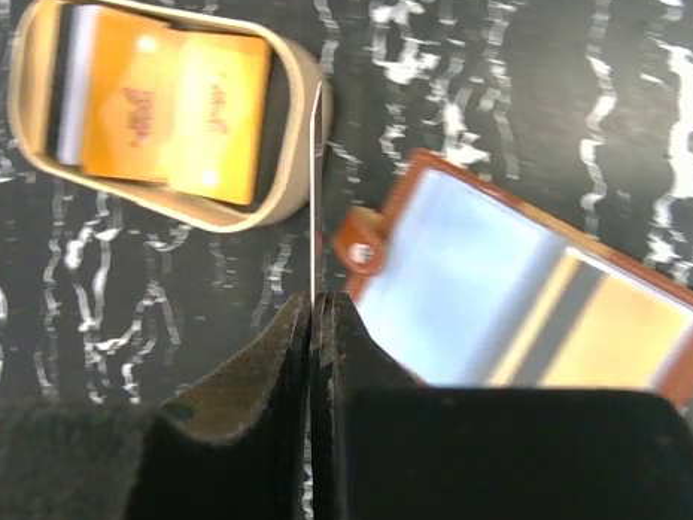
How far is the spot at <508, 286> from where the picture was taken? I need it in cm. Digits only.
27.0
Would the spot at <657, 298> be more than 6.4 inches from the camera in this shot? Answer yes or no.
yes
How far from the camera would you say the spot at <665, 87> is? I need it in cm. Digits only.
24.2
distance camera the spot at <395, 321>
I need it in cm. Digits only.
29.6
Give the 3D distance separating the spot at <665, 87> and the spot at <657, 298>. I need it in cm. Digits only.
8.9
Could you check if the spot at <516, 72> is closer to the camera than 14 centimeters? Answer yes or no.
no
